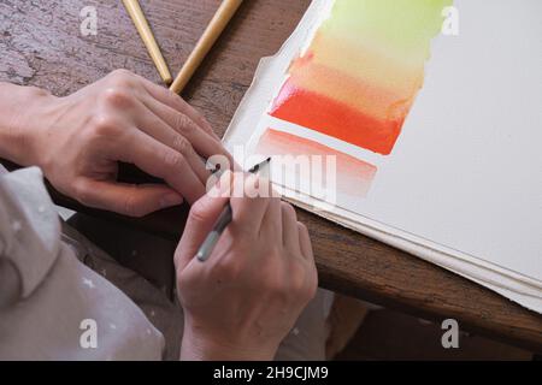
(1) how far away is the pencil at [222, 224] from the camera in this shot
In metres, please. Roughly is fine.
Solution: 0.59 m.
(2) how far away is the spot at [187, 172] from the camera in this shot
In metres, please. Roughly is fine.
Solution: 0.65 m.
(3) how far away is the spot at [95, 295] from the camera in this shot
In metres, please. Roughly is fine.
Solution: 0.62 m.
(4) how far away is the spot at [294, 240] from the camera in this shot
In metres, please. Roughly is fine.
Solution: 0.64 m.
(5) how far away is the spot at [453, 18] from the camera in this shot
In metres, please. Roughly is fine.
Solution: 0.78 m.
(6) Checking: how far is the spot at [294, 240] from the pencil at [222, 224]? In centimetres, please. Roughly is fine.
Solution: 7 cm.
